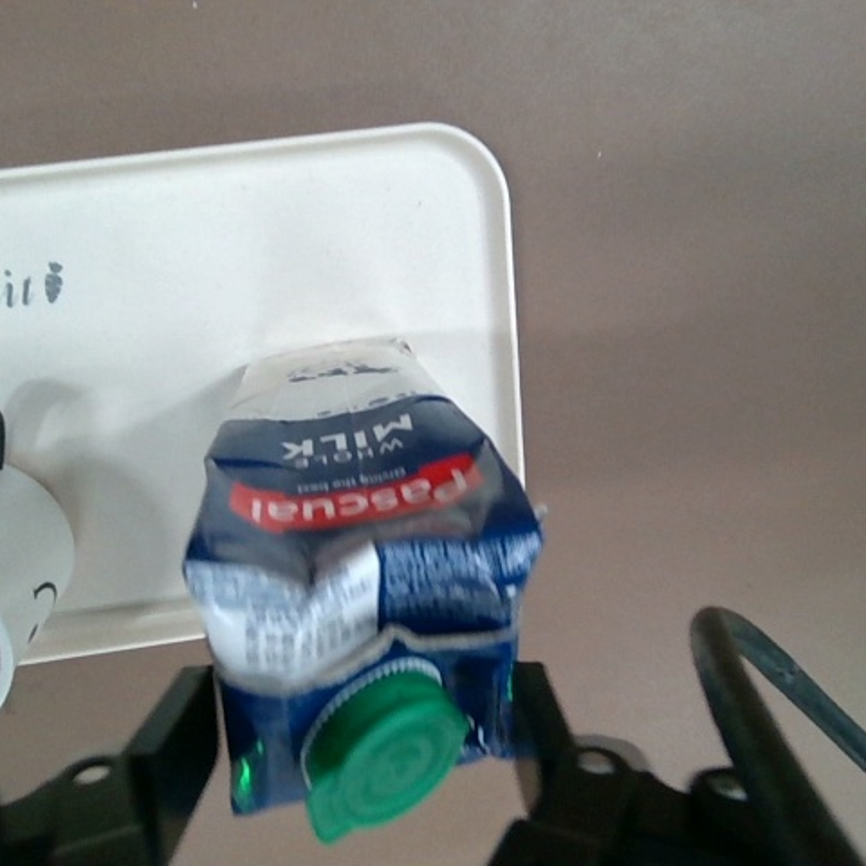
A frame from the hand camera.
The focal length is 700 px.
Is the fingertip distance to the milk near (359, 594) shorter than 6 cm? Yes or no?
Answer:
yes
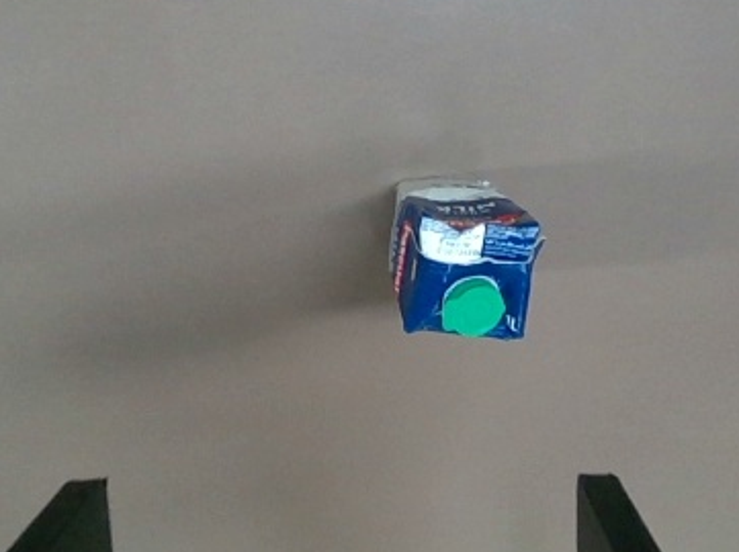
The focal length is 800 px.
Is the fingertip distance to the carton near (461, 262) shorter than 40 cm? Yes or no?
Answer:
yes
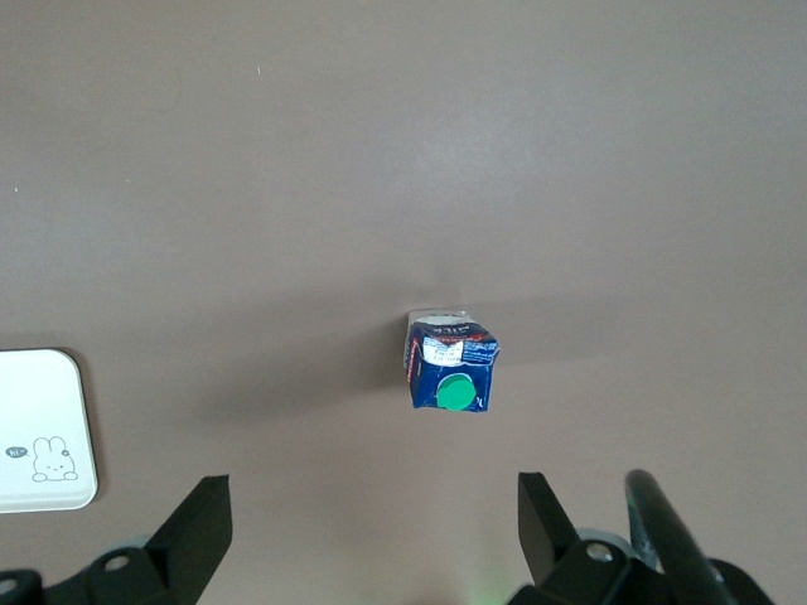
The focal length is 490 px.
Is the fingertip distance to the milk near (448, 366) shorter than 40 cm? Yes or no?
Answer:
yes
